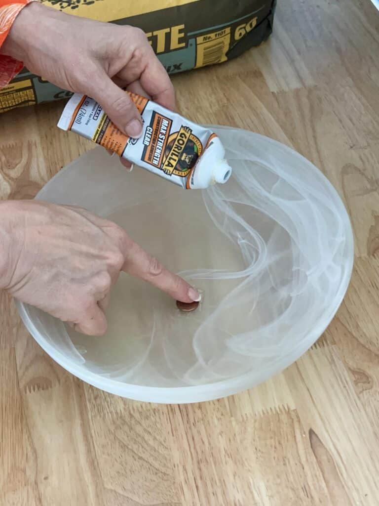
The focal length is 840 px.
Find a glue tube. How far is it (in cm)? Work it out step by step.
Pixel: (155, 142)
Endpoints: (64, 108), (231, 170)
Size in pixels = sqrt((231 - 64)**2 + (170 - 108)**2) = 178 px
Real size ~ 13.8 cm
Distance from the camera = focal length * real size / size in pixels = 840 * 13.8 / 178 = 65.1 cm
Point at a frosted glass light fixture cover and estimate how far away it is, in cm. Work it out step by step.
Pixel: (219, 253)
Endpoints: (53, 357), (341, 202)
Size in pixels = sqrt((341 - 53)**2 + (357 - 202)**2) = 327 px
Real size ~ 27.0 cm
Distance from the camera = focal length * real size / size in pixels = 840 * 27.0 / 327 = 69.4 cm
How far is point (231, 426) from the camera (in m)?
0.624
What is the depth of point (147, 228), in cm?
74.6
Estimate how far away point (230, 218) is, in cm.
75.1
